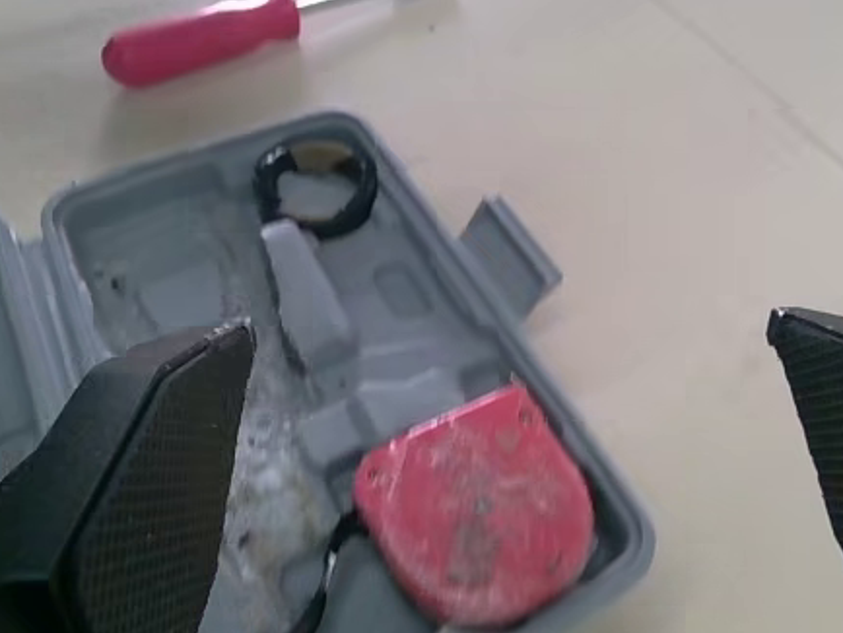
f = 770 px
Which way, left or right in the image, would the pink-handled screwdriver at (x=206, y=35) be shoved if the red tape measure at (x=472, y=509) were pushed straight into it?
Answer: left
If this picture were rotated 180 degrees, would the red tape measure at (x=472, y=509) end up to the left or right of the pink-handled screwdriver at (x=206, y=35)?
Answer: left
